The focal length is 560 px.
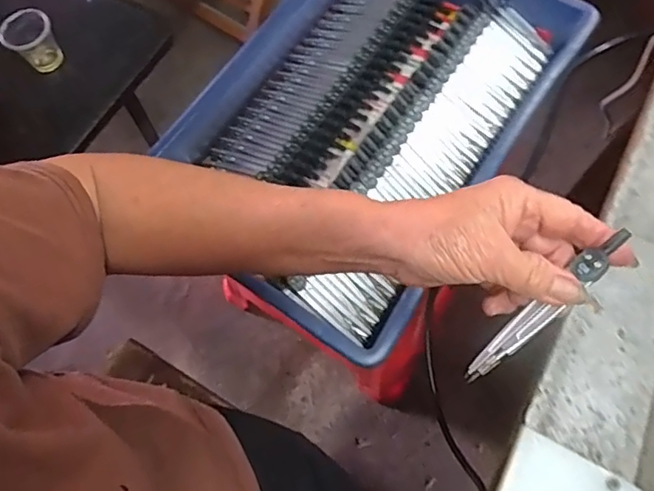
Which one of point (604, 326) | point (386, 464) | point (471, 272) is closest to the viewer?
point (471, 272)

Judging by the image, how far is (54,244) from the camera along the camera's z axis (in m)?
0.267

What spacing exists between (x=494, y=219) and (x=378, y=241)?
0.198ft

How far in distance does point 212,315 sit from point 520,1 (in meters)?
0.695

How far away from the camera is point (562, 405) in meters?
0.345

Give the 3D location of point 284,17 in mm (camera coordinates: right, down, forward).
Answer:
(-46, -245, 583)

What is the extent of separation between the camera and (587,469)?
1.072 feet

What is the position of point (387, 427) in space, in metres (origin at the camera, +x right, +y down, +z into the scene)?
(0.096, 0.293, 0.933)

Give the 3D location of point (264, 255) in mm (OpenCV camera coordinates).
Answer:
(-37, 5, 330)

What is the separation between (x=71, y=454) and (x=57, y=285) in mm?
75

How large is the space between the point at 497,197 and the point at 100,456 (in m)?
0.229

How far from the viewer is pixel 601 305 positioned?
0.363m

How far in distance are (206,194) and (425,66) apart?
0.350 metres

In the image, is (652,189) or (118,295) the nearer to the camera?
(652,189)

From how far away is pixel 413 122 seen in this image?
1.795 ft

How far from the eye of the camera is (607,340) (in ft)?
1.168

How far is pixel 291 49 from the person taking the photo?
2.028 feet

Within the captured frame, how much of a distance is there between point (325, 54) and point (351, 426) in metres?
0.612

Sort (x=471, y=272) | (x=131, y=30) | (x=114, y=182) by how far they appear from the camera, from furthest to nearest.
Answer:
1. (x=131, y=30)
2. (x=114, y=182)
3. (x=471, y=272)

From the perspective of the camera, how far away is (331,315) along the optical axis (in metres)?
0.505

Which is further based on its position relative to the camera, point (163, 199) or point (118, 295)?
point (118, 295)

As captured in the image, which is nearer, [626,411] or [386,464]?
[626,411]

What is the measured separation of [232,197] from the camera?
321 millimetres
